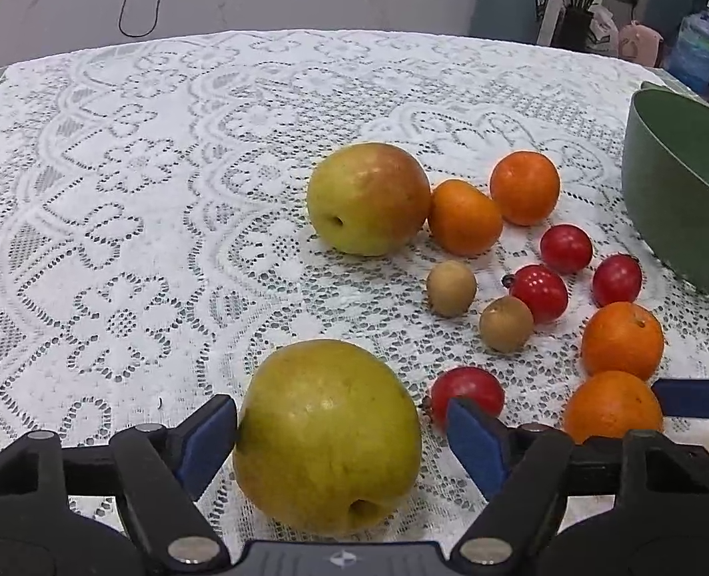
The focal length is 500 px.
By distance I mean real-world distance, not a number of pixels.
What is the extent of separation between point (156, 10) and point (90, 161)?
141.8 centimetres

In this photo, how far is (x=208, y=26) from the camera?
57.71 inches

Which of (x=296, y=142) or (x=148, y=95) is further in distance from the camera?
(x=148, y=95)

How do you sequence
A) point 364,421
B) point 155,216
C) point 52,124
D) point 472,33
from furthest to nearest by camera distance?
point 472,33 > point 52,124 > point 155,216 > point 364,421

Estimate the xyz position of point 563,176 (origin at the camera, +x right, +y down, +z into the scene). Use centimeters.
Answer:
(16.5, -8.8, 36.2)

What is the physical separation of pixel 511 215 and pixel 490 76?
0.864 feet

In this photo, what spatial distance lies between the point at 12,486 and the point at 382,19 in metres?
1.84

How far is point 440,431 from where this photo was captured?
208 millimetres

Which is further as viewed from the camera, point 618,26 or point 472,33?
point 618,26

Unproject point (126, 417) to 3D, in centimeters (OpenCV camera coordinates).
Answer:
(-9.8, 5.6, 19.4)

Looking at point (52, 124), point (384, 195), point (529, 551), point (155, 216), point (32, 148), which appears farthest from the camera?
point (52, 124)

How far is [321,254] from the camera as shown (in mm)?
274

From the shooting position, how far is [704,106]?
33.5 cm

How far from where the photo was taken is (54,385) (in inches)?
7.79

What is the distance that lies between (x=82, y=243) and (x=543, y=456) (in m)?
0.27

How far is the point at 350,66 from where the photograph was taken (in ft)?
1.50

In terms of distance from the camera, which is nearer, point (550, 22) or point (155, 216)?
point (155, 216)

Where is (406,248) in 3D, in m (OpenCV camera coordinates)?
(0.030, -0.022, 0.284)

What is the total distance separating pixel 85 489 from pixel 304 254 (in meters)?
0.20

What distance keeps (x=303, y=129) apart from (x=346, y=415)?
275mm

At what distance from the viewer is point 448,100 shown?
0.42 metres

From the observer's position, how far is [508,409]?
0.716 feet

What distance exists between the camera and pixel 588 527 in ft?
0.20
